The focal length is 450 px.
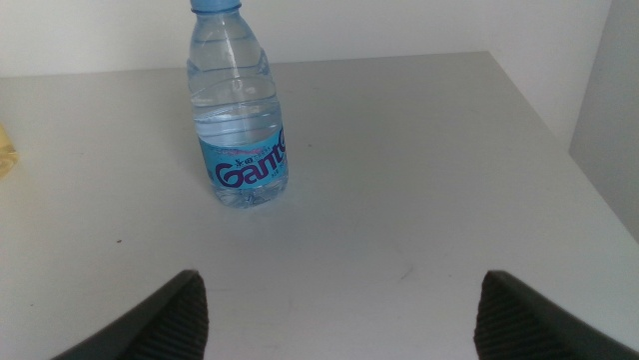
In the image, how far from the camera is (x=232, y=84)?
0.31m

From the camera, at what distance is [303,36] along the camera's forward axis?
61.4 centimetres

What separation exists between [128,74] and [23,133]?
176 mm

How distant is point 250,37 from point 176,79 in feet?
1.07

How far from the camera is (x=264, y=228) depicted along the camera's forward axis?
34.5 centimetres

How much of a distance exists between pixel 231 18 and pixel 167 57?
1.185 feet

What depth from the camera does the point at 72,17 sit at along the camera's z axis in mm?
597

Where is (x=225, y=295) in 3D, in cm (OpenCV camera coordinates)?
(-5.7, 7.3, 29.2)

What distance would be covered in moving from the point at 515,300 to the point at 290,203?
0.916 feet

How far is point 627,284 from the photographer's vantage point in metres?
0.28

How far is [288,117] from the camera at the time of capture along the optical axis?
49.8 cm

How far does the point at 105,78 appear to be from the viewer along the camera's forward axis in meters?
0.63

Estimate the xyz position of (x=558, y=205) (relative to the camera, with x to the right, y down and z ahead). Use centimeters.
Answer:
(18.7, 1.8, 34.6)

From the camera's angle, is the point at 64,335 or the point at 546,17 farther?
the point at 546,17

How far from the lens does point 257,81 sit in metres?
0.32

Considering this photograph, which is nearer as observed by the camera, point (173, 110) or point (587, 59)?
point (173, 110)

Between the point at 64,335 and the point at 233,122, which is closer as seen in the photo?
the point at 64,335

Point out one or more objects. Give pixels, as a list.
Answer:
- clear blue-capped water bottle [237,110]
